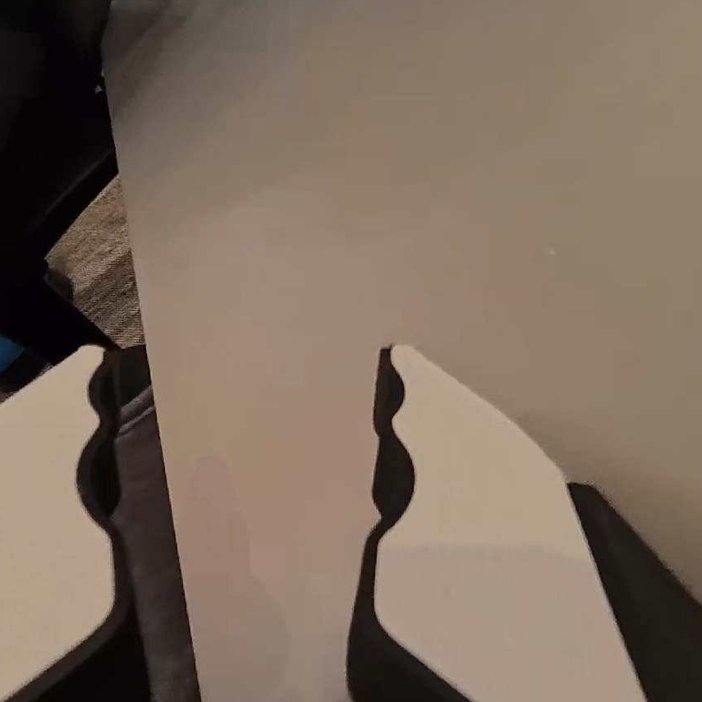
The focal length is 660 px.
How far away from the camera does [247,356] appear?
0.727ft

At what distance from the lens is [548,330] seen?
17.2 cm

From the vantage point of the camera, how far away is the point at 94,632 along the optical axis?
64 millimetres

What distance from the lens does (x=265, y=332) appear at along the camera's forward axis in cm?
22.3

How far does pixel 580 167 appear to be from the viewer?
189 mm

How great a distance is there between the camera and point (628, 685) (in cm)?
6.8

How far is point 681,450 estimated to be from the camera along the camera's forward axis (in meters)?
0.146

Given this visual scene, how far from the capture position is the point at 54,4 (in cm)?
33.9

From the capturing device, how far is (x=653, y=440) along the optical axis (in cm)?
14.9
